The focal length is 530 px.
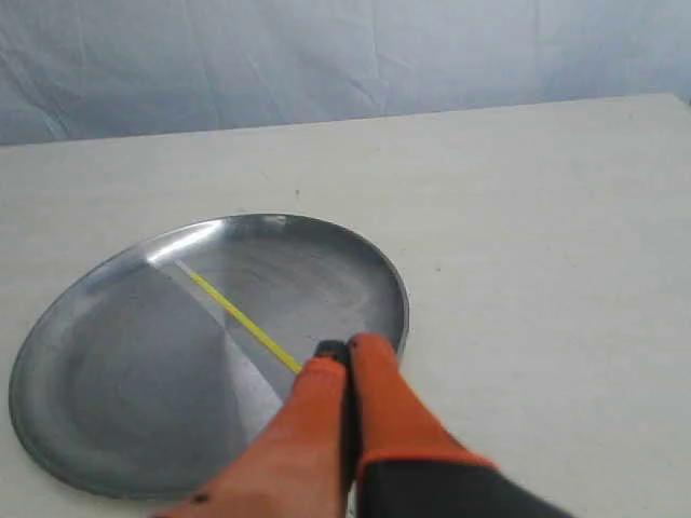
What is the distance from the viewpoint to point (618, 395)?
0.305 metres

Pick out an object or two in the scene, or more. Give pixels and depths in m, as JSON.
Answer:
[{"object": "plate", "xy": [97, 378], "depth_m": 0.348}, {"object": "stick", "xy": [239, 318], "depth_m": 0.382}]

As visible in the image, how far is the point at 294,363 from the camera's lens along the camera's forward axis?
0.343m

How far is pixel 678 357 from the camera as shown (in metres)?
0.321

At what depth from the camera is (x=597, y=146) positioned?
55.0 centimetres

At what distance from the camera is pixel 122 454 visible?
298 millimetres

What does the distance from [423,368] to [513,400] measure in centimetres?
5.5

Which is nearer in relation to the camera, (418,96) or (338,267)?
(338,267)

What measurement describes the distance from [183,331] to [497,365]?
0.214 m

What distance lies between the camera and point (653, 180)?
19.11 inches

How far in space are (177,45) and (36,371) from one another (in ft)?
1.851

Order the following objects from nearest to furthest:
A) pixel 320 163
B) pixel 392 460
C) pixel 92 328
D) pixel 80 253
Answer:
pixel 392 460, pixel 92 328, pixel 80 253, pixel 320 163

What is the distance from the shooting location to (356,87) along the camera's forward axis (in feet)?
2.596

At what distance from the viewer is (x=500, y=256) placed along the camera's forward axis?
0.417 m

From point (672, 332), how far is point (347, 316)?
0.207 m

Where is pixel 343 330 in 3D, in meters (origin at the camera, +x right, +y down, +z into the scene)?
(0.000, 0.063, 0.361)

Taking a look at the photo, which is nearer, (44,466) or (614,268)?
(44,466)

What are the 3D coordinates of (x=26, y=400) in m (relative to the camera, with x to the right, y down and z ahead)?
(-0.192, 0.098, 0.324)
